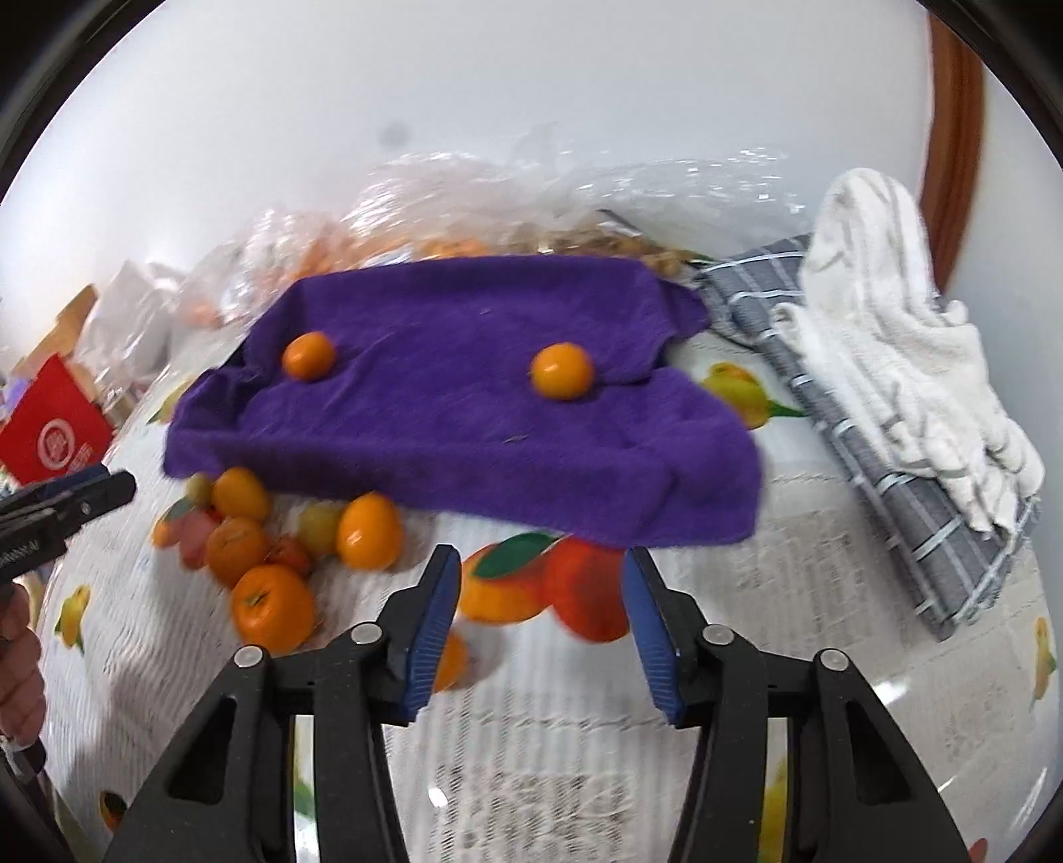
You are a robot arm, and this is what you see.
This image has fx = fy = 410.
Q1. Hey, how wide's the small orange @ column 563, row 370 (inches)?
A1. 1.5 inches

Q2. In three-dimensional space, how far apart are the small orange @ column 563, row 370 and the purple towel @ column 426, row 411 (inches)?
A2. 3.4 inches

Q3. What depth would a depth sensor at the camera report for the small orange @ column 563, row 370 (inches)?
A3. 8.9 inches

